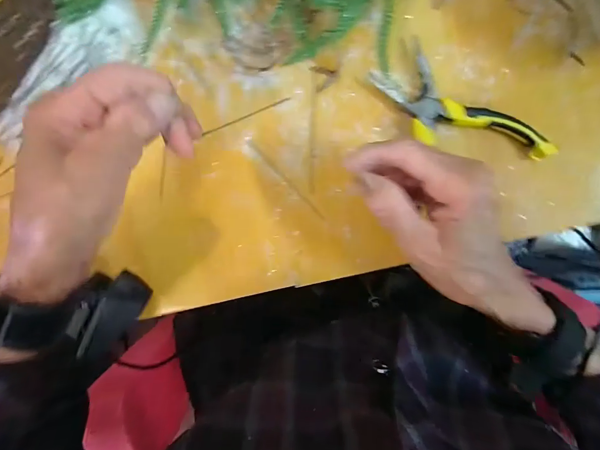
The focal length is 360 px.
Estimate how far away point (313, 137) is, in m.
0.30
